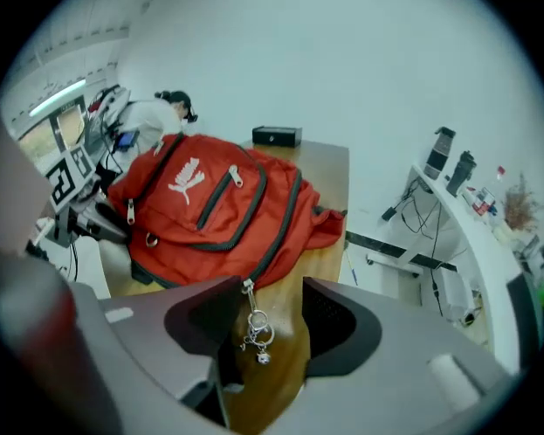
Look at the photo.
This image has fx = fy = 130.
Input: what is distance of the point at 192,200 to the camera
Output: 200 mm.
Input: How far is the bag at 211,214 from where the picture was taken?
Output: That's 207 mm.
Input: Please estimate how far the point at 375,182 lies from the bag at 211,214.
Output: Straight line: 863 mm.
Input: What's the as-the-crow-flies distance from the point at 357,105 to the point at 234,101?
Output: They're about 753 mm apart.
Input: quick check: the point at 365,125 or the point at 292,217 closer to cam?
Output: Should be the point at 292,217.
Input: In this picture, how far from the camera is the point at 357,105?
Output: 454 mm from the camera.
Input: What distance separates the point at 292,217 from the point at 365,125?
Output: Straight line: 707 mm.
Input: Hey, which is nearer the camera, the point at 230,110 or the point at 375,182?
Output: The point at 375,182, by the look of it.
